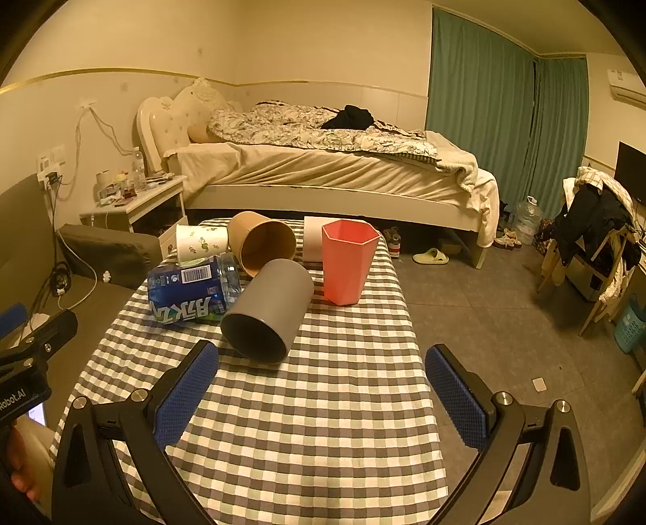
Q1. Relative to the camera, is the spot at pixel x=357, y=370 farther off than the spot at pixel x=288, y=117?
A1. nope

Q2. Say the depth of the pink hexagonal cup. Give it in mm. Number only.
A2. 281

Q3. How far away does the spot at pixel x=487, y=343 sit from the point where this was shot? Give it in mm. Number only.
A3. 885

Q4. Need depth of the bed at x=323, y=174 from the camera. Give it in mm. Number only.
A4. 1180

Q5. At which pixel can you see the white printed cup, and how far away, in mm?
A5. x=200, y=242, 334 mm

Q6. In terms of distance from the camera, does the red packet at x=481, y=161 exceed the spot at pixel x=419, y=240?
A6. red packet not visible

